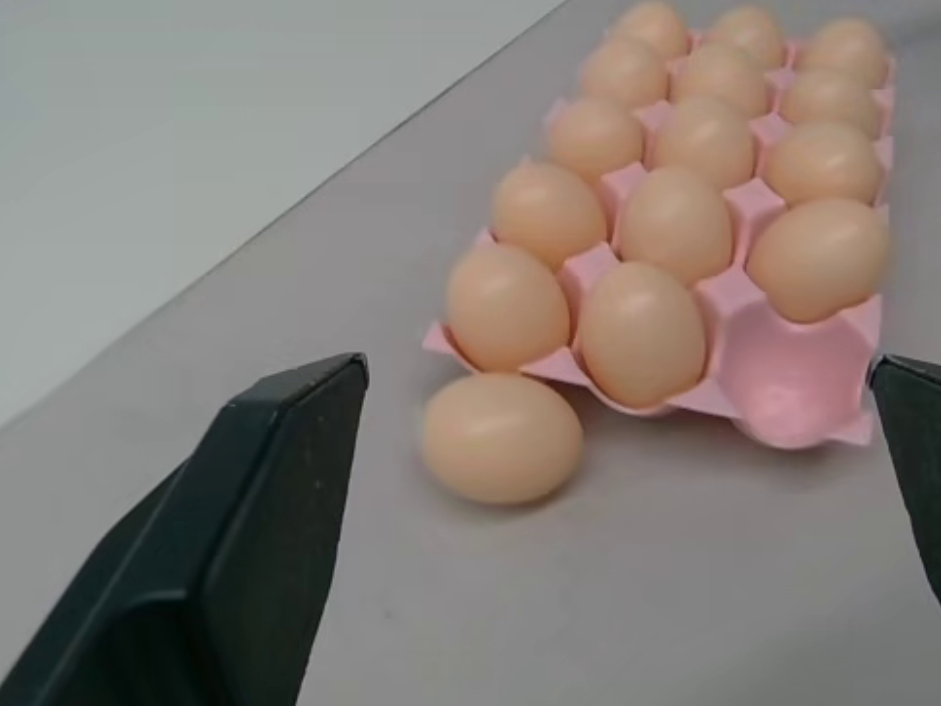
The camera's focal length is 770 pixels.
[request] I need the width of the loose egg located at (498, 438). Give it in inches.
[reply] 1.8 inches.
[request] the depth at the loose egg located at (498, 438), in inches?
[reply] 8.3 inches.
